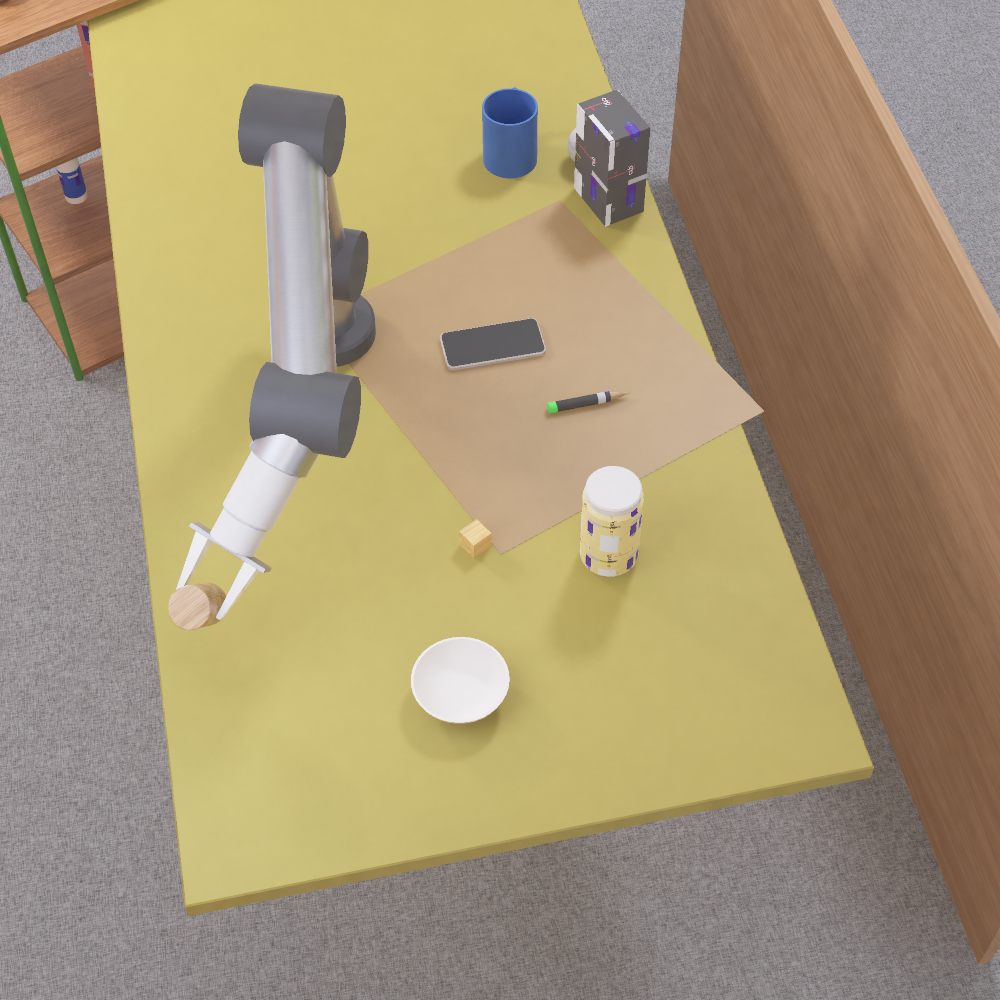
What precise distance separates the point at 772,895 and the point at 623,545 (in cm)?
89.3

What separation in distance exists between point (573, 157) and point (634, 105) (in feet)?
4.393

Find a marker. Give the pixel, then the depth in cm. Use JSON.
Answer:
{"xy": [583, 401], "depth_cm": 231.4}

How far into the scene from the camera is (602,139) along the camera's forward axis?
95.19 inches

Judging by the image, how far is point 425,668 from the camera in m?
2.058

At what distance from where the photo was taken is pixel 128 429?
3.301 metres

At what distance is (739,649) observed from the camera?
6.867ft

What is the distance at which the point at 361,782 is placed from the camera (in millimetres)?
1990

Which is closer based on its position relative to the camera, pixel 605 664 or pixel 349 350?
pixel 605 664

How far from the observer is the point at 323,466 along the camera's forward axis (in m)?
2.269

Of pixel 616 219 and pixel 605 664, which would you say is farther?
pixel 616 219

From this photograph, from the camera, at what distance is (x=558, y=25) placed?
2815 millimetres

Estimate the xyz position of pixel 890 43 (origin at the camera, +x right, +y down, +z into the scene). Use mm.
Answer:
(918, -1074, 3973)

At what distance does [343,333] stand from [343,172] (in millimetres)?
370

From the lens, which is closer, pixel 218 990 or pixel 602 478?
pixel 602 478

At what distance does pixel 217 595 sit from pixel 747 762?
659mm

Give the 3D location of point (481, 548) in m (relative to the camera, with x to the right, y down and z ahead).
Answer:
(-0.024, 0.062, 2.174)

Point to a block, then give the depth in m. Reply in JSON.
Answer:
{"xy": [475, 538], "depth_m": 2.161}

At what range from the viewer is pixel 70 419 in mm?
3317
